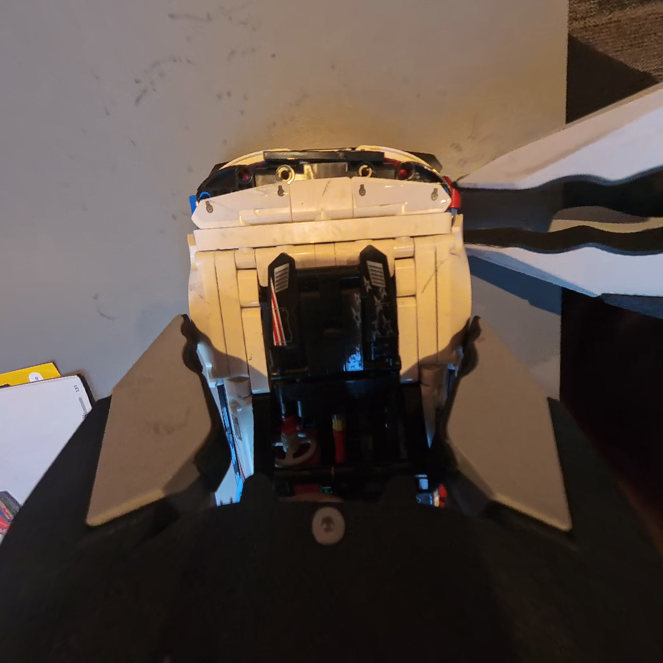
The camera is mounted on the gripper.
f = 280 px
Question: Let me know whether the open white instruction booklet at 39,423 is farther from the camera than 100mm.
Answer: yes

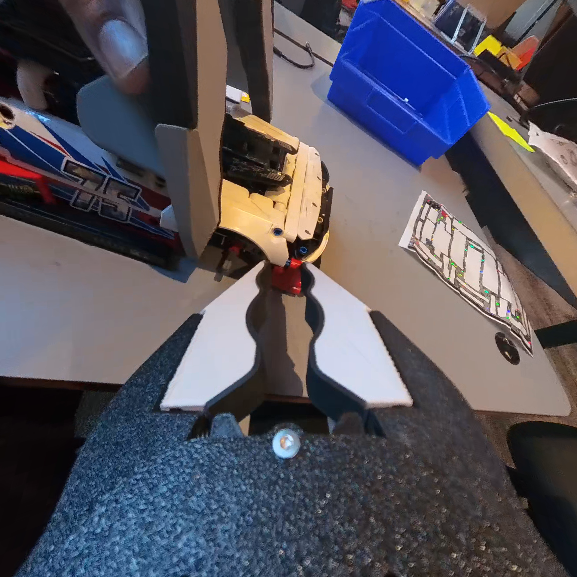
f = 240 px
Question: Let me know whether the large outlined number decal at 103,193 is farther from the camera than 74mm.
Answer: yes

